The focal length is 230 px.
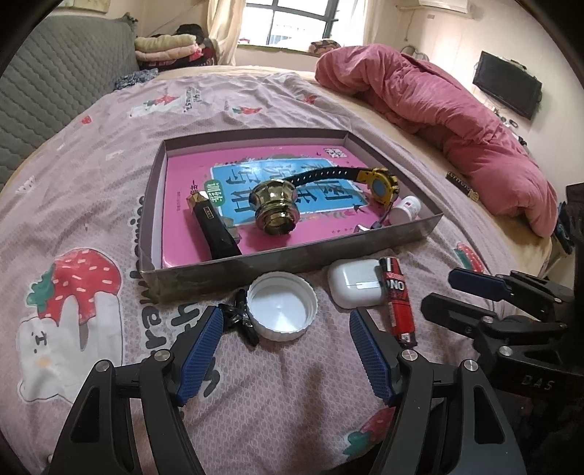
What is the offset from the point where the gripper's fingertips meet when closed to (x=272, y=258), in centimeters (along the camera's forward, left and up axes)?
(2.2, 1.1, 3.0)

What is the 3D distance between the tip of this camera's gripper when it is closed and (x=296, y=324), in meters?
0.025

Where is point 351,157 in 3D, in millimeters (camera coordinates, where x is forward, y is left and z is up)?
(329, -101, 150)

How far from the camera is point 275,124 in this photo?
398 millimetres

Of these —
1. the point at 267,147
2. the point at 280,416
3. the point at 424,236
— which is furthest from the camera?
the point at 267,147

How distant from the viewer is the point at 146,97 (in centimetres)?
47.2

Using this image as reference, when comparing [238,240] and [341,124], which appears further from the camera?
[341,124]

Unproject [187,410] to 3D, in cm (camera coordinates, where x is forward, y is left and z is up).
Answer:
(10.0, 6.1, -9.6)

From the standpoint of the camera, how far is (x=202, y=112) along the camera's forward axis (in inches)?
15.68

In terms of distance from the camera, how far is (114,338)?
11.2 centimetres

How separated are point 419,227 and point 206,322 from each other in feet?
0.717

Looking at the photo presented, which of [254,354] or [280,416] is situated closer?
[280,416]

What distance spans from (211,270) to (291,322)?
0.210 ft

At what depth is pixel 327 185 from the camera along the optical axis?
263mm

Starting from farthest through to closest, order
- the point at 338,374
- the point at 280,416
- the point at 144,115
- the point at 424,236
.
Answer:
the point at 144,115
the point at 424,236
the point at 338,374
the point at 280,416

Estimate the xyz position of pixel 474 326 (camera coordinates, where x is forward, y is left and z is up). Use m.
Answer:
(0.088, -0.104, -0.042)

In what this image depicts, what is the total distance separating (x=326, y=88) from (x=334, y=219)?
40.38 inches

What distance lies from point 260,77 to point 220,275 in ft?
3.166

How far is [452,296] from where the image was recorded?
0.187m

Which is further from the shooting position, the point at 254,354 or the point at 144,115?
the point at 144,115

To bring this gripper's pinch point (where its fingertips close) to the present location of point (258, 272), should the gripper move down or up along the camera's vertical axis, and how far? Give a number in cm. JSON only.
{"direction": "up", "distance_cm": 2.0}

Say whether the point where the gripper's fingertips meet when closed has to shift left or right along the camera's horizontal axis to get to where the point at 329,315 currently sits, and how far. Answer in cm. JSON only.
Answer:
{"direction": "right", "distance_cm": 3.2}

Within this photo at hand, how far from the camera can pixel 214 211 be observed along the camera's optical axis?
0.571 ft

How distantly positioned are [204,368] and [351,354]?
105mm

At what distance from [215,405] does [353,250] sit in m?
0.159

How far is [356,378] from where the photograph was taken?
0.135 m

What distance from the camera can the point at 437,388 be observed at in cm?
5.8
